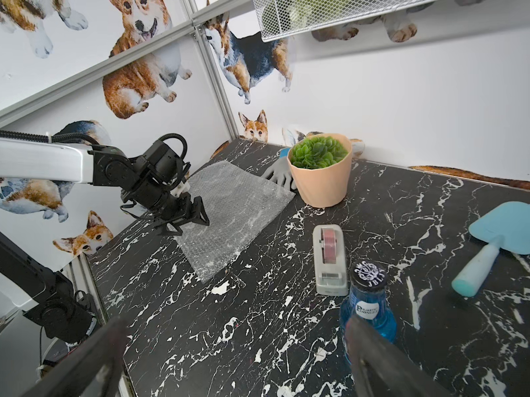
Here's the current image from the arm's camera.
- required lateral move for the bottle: right
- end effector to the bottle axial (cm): 7.9
